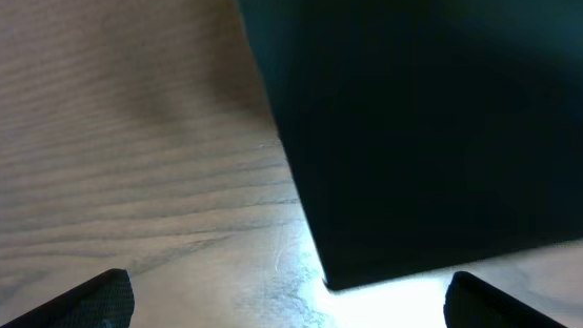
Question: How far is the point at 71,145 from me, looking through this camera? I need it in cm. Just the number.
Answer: 16.0

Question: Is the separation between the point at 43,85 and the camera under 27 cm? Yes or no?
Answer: Yes.

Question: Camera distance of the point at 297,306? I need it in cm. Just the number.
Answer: 16.3

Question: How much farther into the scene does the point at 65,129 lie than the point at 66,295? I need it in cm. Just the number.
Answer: 8.4

